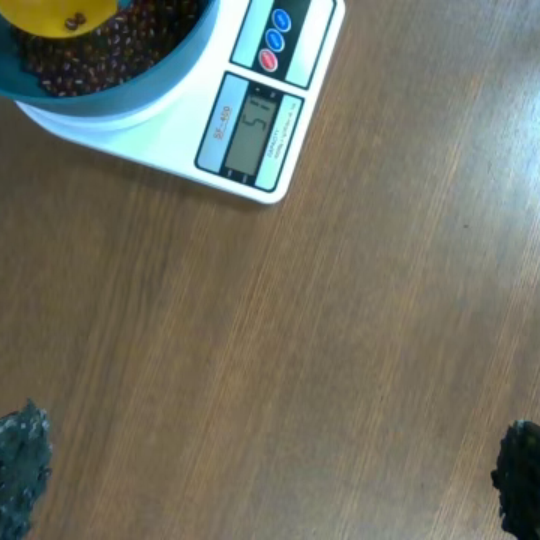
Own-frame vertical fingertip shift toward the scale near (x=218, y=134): up
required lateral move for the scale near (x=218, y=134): left
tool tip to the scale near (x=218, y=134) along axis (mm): 256
